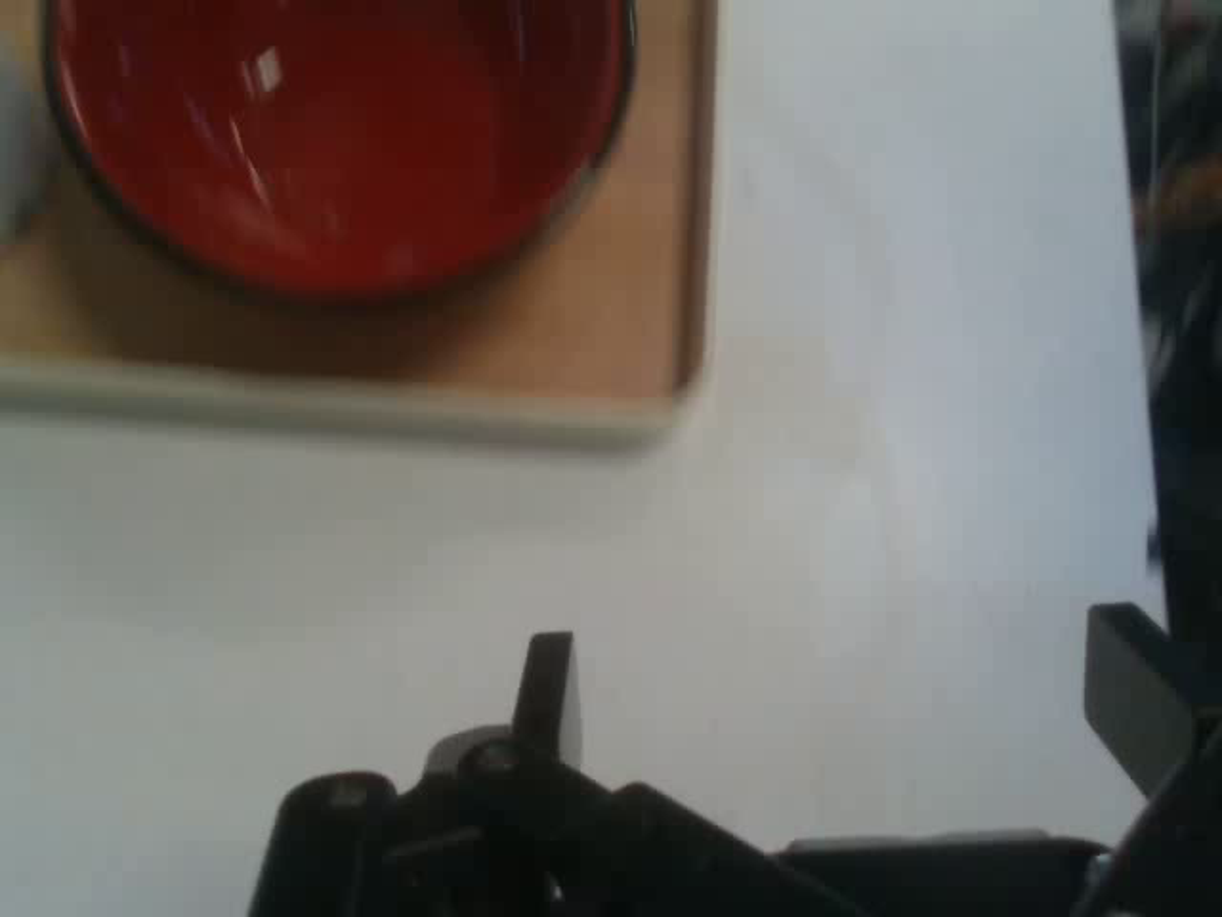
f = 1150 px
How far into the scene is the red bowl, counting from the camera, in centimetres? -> 35.5 centimetres.
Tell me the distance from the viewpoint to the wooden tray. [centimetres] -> 36.2 centimetres.
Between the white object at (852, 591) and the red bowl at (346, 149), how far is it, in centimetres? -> 20.5 centimetres.
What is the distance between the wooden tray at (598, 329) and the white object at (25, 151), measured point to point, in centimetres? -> 17.5 centimetres.
